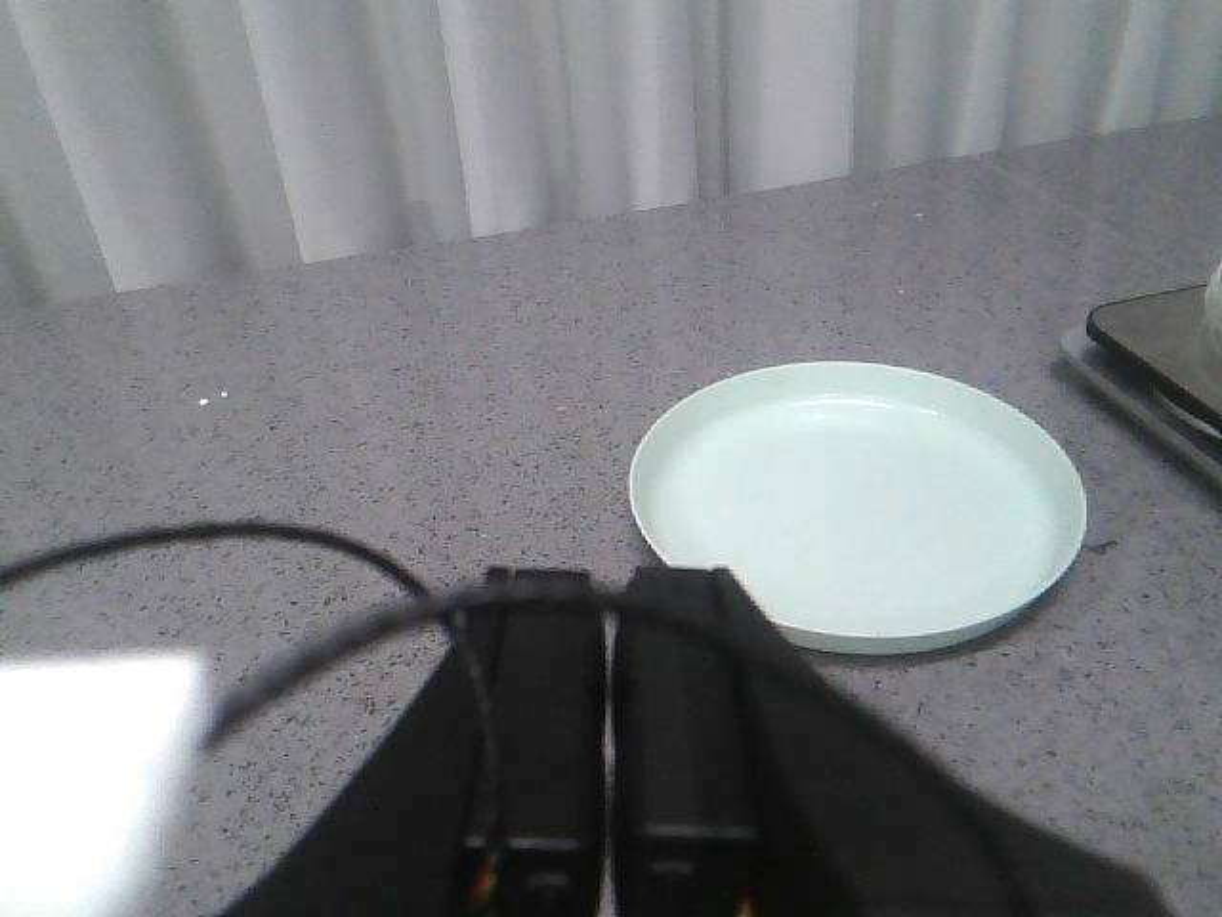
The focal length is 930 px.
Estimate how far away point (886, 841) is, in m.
0.065
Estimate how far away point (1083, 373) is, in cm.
47.9
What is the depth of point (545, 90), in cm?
69.2
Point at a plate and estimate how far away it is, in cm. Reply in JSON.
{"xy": [892, 511], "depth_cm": 40.1}
